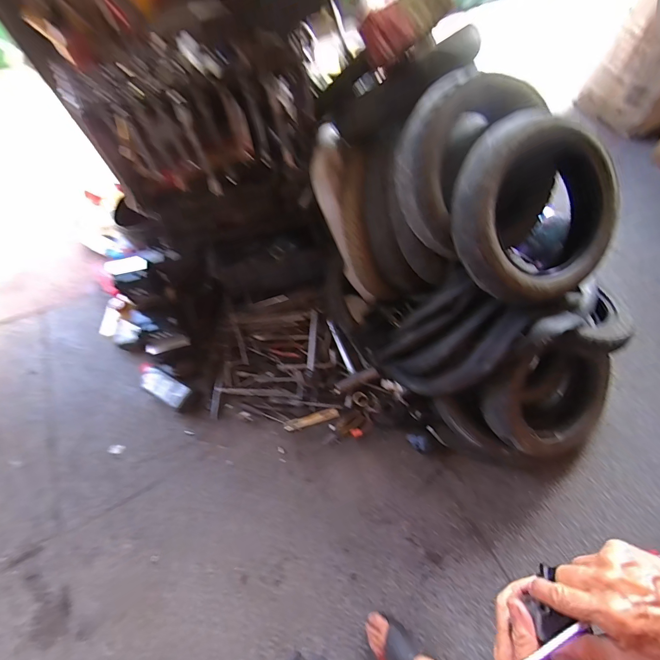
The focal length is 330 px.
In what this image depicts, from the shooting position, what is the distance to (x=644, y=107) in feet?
4.403

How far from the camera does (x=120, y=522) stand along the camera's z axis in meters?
1.015

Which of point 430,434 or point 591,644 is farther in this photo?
point 430,434

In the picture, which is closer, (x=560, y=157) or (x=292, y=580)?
(x=560, y=157)

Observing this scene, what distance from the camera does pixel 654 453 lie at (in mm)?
973

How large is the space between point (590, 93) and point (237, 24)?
1583mm

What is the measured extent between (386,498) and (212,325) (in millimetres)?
821

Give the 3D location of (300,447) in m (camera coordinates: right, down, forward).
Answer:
(-0.094, 0.377, 1.072)

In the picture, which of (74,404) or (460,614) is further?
(74,404)

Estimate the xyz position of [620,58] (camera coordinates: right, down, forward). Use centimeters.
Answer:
(116.1, -108.3, 133.5)

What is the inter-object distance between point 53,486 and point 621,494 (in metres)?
1.744

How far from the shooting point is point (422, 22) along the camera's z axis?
667 millimetres

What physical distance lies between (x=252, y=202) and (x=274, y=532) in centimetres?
96.8

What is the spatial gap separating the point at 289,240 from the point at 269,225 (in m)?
0.089

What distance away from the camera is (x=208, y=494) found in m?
1.015

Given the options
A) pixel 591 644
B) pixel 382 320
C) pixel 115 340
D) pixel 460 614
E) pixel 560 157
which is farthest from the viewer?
pixel 115 340

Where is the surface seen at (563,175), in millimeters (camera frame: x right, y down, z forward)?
(507, -335, 727)

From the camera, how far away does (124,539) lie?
98.8 cm

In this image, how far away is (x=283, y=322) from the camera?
124.5cm

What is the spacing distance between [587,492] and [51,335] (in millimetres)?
2003

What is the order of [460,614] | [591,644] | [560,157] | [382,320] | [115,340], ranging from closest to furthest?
[591,644], [560,157], [460,614], [382,320], [115,340]

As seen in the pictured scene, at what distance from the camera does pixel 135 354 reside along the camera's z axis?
1.325 meters

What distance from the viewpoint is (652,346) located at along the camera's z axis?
1113 mm
